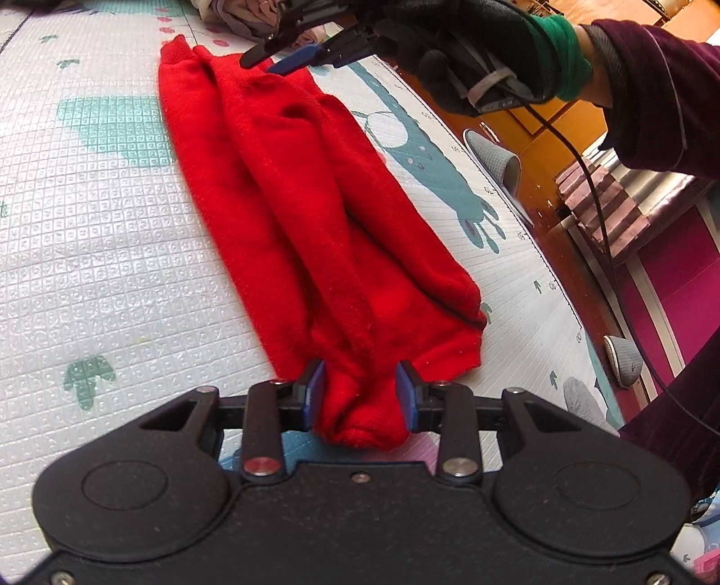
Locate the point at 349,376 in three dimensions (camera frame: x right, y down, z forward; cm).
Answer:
(-0.6, 4.3, 16.5)

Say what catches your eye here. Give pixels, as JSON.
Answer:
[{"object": "red knit garment", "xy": [315, 216]}]

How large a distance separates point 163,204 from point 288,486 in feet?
0.57

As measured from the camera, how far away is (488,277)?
0.36 m

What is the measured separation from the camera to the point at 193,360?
13.8 cm

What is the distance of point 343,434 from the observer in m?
0.15

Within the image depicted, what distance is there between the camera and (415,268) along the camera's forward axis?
242 millimetres

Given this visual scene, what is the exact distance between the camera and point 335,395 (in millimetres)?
155

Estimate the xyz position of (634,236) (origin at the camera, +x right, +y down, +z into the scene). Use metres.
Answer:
(0.725, -0.141, 0.668)

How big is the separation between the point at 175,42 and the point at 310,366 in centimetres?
33.4

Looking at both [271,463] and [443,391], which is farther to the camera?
[443,391]

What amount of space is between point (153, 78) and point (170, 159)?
12.1cm

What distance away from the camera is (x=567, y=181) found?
34.76 inches

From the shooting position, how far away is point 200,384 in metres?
0.14

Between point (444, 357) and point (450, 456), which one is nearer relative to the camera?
point (450, 456)

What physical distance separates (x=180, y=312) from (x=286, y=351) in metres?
0.06

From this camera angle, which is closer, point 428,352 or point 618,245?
point 428,352

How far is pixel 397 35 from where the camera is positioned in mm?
193
